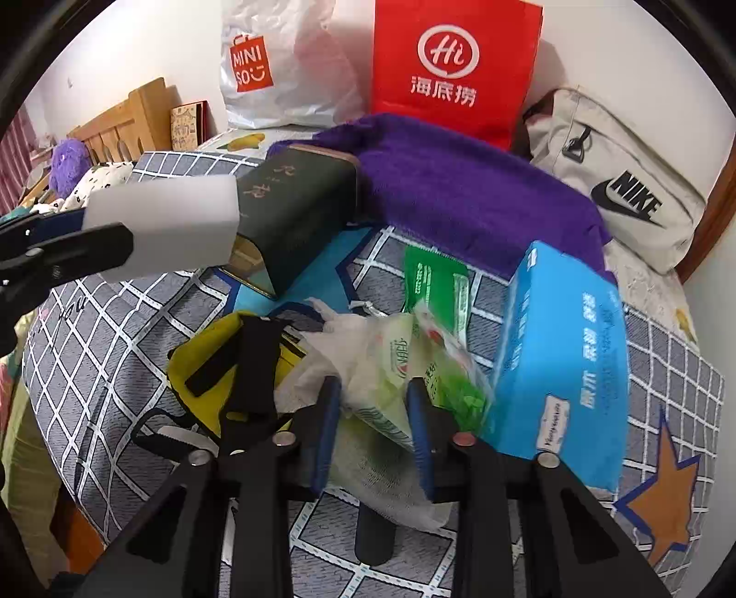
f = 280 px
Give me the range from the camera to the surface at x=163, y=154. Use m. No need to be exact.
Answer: Roughly 0.30 metres
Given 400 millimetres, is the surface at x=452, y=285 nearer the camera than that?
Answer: Yes
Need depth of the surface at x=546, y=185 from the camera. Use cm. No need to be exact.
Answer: Roughly 30 centimetres
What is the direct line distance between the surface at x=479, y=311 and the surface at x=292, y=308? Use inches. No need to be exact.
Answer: Roughly 5 inches
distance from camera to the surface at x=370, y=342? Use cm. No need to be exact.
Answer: Roughly 12 centimetres
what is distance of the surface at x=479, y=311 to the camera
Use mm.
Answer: Roughly 207 millimetres
